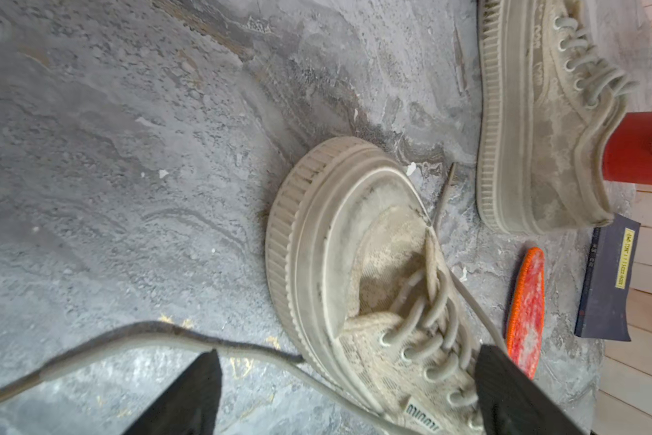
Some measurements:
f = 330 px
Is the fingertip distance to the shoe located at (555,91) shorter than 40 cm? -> Yep.
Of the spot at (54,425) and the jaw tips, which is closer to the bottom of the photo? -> The spot at (54,425).
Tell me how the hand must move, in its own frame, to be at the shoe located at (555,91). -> Right 15.3 cm, up 3.0 cm and forward 18.2 cm.
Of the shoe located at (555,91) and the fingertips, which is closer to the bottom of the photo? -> The fingertips.
